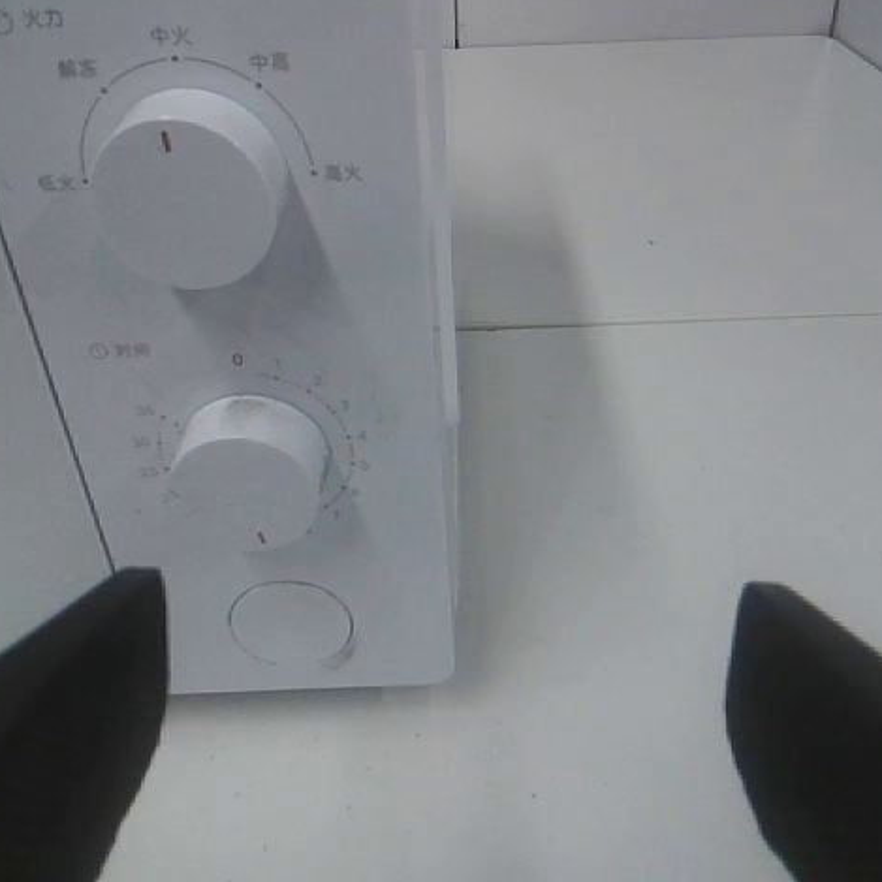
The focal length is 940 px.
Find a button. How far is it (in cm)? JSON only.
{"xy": [292, 625], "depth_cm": 27.3}
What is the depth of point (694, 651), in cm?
31.9
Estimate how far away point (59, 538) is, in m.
0.255
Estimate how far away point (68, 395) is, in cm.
23.0
